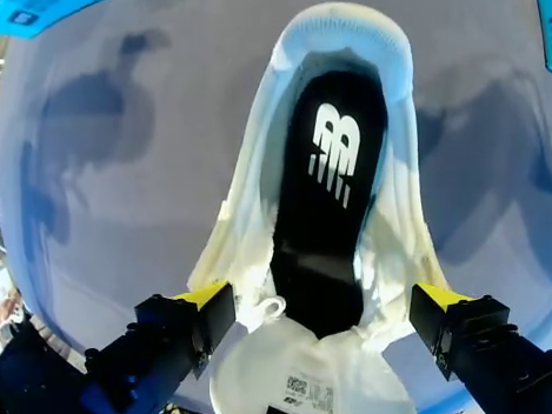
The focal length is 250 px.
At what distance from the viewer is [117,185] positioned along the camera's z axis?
21.3 cm

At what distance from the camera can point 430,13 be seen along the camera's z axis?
0.130 m

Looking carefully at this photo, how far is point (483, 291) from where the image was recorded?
195 mm

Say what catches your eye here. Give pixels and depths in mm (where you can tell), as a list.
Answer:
- black insole (325, 178): 146 mm
- tongue (313, 394)

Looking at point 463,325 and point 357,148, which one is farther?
point 357,148

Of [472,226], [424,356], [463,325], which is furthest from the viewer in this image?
[424,356]

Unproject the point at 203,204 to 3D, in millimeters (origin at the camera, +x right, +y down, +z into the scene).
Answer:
(-62, -2, 204)

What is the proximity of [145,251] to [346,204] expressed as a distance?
20.4cm

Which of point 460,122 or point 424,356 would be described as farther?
point 424,356

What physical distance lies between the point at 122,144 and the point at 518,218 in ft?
1.337

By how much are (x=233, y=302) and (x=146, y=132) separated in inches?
6.62

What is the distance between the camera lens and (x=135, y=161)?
203mm

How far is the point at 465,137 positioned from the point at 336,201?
0.132 m

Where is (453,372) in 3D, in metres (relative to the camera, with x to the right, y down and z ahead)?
(0.055, 0.058, 0.053)

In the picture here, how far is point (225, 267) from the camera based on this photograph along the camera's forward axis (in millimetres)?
109

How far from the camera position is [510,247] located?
177 millimetres

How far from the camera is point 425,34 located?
0.452ft

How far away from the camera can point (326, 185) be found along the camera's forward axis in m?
0.147
